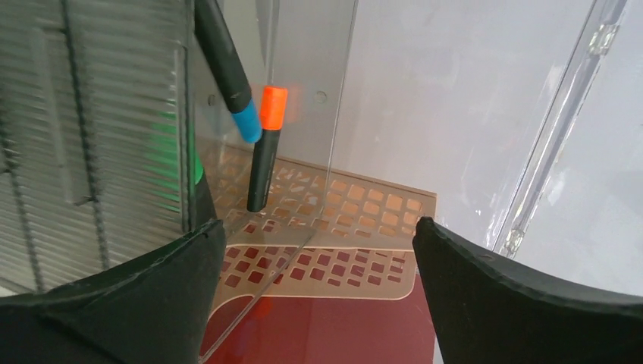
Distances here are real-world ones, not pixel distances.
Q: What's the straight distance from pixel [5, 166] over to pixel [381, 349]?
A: 330 millimeters
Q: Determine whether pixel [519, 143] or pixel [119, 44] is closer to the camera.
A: pixel [119, 44]
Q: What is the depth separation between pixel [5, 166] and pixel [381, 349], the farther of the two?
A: 176 millimeters
